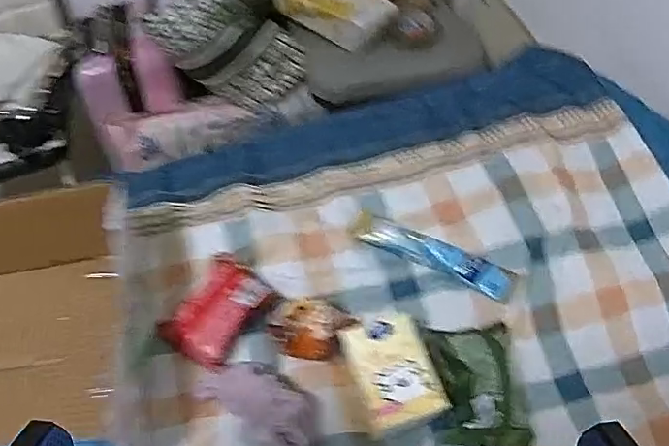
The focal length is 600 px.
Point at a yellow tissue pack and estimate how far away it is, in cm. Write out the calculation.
Pixel: (395, 379)
Edges: (350, 382), (431, 358)
Span in the image = sqrt((431 - 350)**2 + (382 - 358)**2) = 84 px
Real span ~ 7.0 cm
Depth = focal length * real span / span in the image = 600 * 7.0 / 84 = 50.0 cm
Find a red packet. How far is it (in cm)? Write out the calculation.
Pixel: (218, 311)
Edges: (181, 354), (253, 271)
Span in the image = sqrt((253 - 181)**2 + (354 - 271)**2) = 110 px
Real span ~ 10.2 cm
Depth = focal length * real span / span in the image = 600 * 10.2 / 110 = 55.6 cm
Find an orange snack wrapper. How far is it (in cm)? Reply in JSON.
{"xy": [315, 331], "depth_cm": 51.1}
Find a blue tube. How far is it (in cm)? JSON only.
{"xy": [441, 256], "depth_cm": 56.4}
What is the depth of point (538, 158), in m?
0.628
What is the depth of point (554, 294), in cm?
55.8
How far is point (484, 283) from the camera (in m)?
0.543
